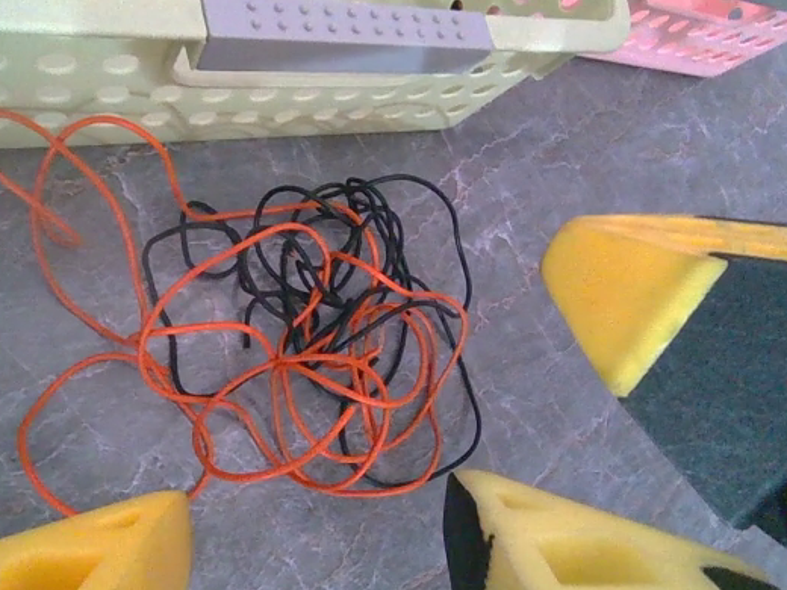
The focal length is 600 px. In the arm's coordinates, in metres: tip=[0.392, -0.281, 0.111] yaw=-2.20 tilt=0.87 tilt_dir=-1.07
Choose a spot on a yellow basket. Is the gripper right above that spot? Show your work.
Yellow basket: at (55, 20)
Where the gripper would land: (175, 489)
Error right in the picture ≈ -0.047 m
Error up in the picture ≈ 0.085 m
Picture right, in the arm's axes = (cos(yaw), sin(yaw)) = (cos(-2.20), sin(-2.20)) = (-0.589, -0.808)
Picture up, in the arm's axes = (-sin(yaw), cos(yaw)) = (0.808, -0.589)
Move = error right * picture right + error up * picture up = -0.047 * (-0.589, -0.808) + 0.085 * (0.808, -0.589) = (0.096, -0.012) m
New position = tip + move = (0.392, -0.281) + (0.096, -0.012) = (0.488, -0.293) m
Length of the move = sqrt(0.096^2 + (-0.012)^2) = 0.097 m
Lined up (within 0.02 m)? 0.097 >= 0.02, so no
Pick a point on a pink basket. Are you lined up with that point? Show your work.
Pink basket: at (690, 31)
Where the gripper would land: (175, 489)
Error right in the picture ≈ 0.229 m
Error up in the picture ≈ 0.209 m
Picture right, in the arm's axes = (cos(yaw), sin(yaw)) = (cos(-2.20), sin(-2.20)) = (-0.589, -0.808)
Picture up, in the arm's axes = (-sin(yaw), cos(yaw)) = (0.808, -0.589)
Move = error right * picture right + error up * picture up = 0.229 * (-0.589, -0.808) + 0.209 * (0.808, -0.589) = (0.034, -0.308) m
New position = tip + move = (0.392, -0.281) + (0.034, -0.308) = (0.426, -0.589) m
Length of the move = sqrt(0.034^2 + (-0.308)^2) = 0.310 m
Lined up (within 0.02 m)? 0.310 >= 0.02, so no
